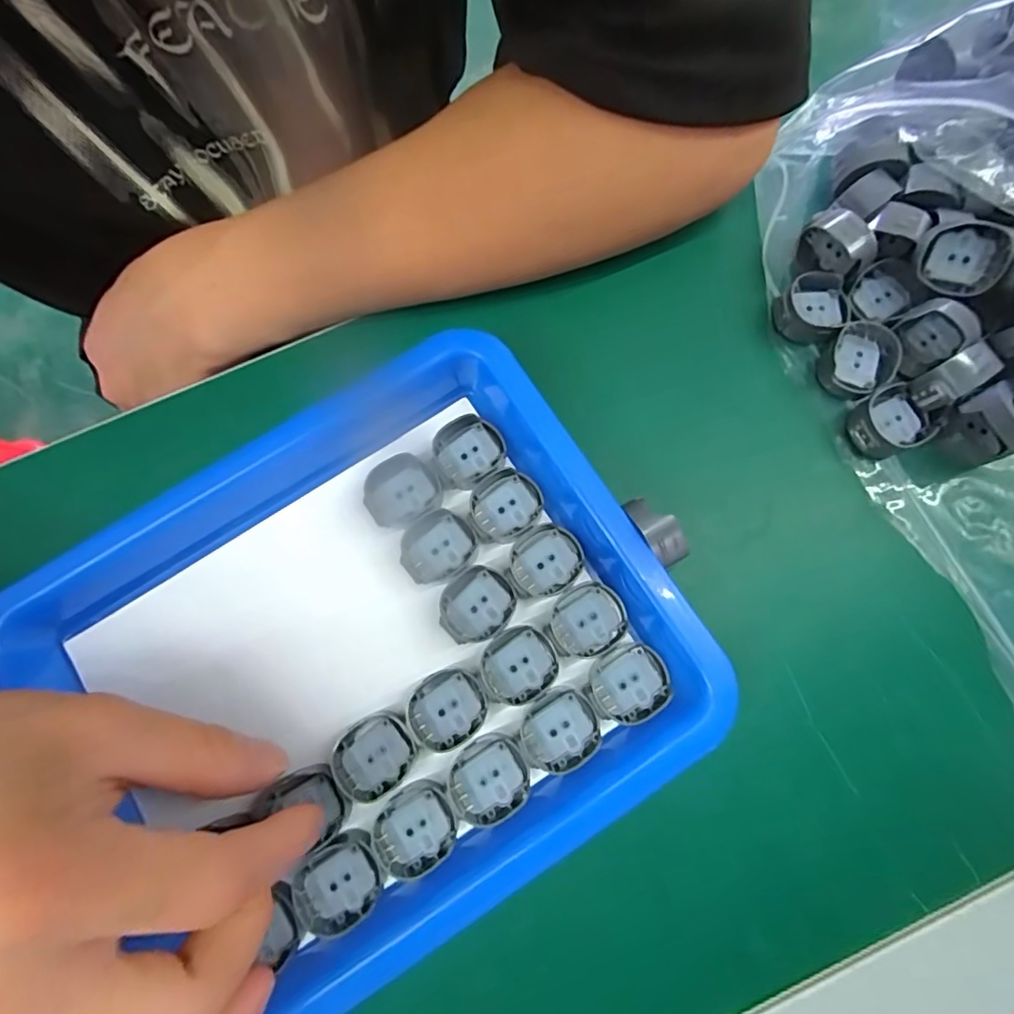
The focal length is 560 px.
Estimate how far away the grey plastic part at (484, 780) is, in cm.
19.4
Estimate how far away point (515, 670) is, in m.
0.199
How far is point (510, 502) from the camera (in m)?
0.213
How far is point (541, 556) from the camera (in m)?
0.208
